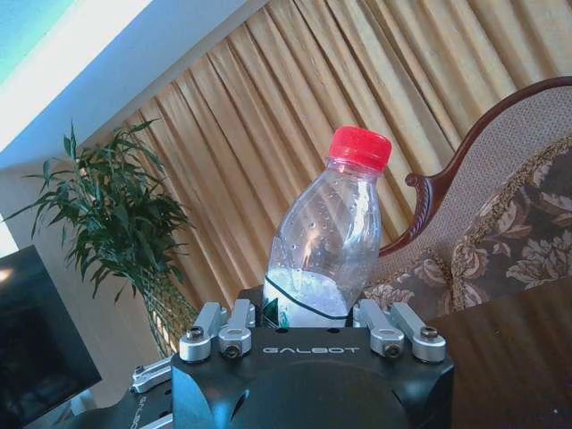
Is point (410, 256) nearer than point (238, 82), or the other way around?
point (410, 256)

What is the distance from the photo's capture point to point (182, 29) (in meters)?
1.977

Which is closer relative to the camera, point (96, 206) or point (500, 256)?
point (500, 256)

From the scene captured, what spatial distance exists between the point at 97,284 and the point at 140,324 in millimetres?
902

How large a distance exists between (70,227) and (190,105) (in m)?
1.318

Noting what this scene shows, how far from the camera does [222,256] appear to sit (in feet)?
8.831

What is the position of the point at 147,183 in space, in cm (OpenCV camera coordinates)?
(-87.8, -21.3, 226.9)

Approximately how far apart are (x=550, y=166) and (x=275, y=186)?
158.7cm

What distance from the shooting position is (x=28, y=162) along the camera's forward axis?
8.105 ft

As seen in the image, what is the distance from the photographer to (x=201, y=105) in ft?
8.312

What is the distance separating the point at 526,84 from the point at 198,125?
203.7cm

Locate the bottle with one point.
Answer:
(323, 246)

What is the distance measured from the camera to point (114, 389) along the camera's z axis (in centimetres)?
243.4

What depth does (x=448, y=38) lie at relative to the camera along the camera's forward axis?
6.414ft

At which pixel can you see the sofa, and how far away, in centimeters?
[500,242], 125.2 centimeters

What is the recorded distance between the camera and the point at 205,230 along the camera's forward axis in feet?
8.871

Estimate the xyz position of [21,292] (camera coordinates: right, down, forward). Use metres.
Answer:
(-1.549, 0.454, 2.056)

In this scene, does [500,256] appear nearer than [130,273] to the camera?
Yes

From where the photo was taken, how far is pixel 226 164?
8.344 feet
